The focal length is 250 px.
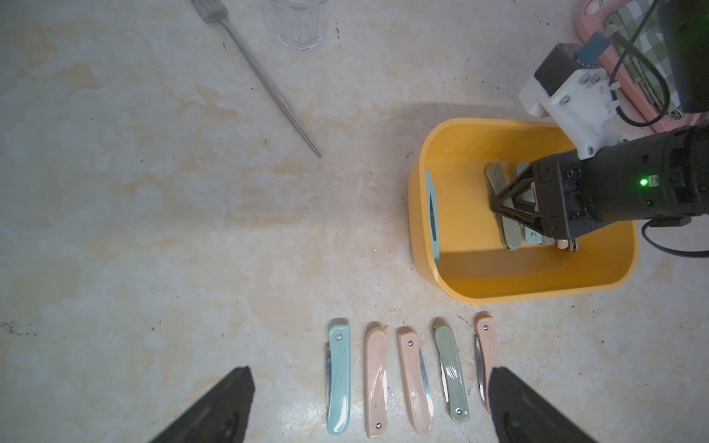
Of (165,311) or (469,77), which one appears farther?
(469,77)

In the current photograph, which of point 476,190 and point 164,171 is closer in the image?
point 164,171

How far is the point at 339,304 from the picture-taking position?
10.20 inches

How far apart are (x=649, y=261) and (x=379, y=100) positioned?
0.43 m

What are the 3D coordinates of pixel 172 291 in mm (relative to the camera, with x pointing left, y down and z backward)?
(175, 55, -232)

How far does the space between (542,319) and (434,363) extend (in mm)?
148

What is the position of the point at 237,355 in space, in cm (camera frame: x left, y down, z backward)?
(11.5, 11.3, -23.5)

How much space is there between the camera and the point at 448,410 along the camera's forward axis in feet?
0.88

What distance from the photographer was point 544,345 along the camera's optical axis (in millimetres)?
298

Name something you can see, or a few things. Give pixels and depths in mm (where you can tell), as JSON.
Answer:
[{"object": "yellow storage box", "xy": [499, 284]}, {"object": "fork", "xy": [260, 72], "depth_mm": 263}, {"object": "pale green folded fruit knife", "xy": [510, 232], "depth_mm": 291}]

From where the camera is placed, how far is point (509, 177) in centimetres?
30.7

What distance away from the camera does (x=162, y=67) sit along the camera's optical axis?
9.85 inches

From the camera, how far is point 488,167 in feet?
0.98

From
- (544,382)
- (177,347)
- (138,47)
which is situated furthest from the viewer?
(544,382)

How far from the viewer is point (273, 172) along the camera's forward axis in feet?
0.85

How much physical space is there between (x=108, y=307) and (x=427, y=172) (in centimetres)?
32.7

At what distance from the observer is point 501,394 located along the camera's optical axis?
0.08 metres

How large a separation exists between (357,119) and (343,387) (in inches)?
10.52
